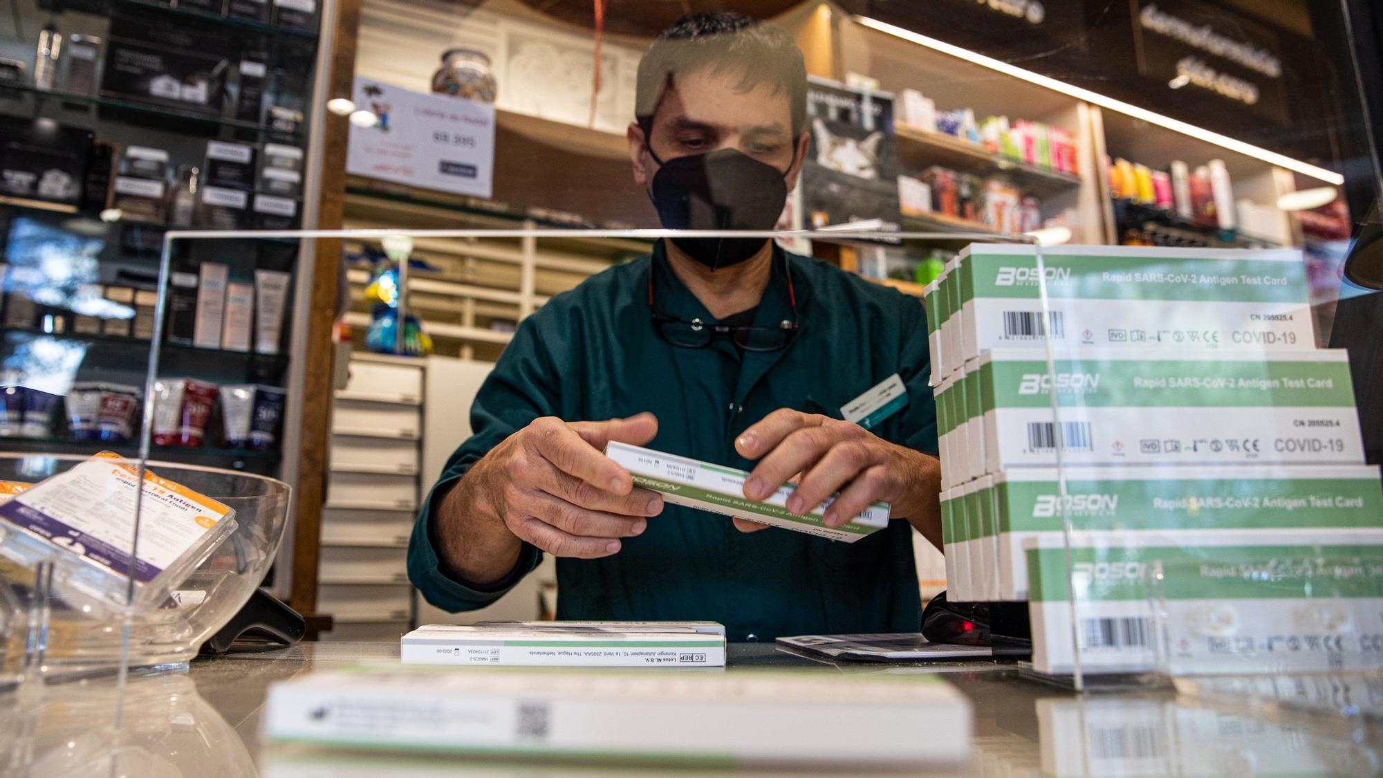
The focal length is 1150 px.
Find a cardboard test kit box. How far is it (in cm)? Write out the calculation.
Pixel: (1148, 411)
Edges: (940, 415), (1351, 407)
Span in the image = sqrt((1351 - 940)**2 + (415 - 407)**2) = 411 px
Physical span ~ 21.0 cm
Distance from the camera = focal length * physical span / span in the image = 1150 * 21.0 / 411 = 58.8 cm
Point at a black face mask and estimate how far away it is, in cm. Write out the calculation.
Pixel: (718, 202)
Edges: (648, 190), (781, 212)
Span in the image = sqrt((781 - 648)**2 + (212 - 190)**2) = 135 px
Physical span ~ 12.4 cm
Distance from the camera = focal length * physical span / span in the image = 1150 * 12.4 / 135 = 105.6 cm
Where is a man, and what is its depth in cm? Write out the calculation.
Pixel: (701, 391)
Edges: (646, 617), (778, 31)
Span in the image = sqrt((778 - 646)**2 + (617 - 31)**2) = 601 px
Physical span ~ 57.0 cm
Distance from the camera = focal length * physical span / span in the image = 1150 * 57.0 / 601 = 109.1 cm
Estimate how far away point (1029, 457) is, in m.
0.581
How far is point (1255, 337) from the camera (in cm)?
60.5
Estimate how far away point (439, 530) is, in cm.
101.2
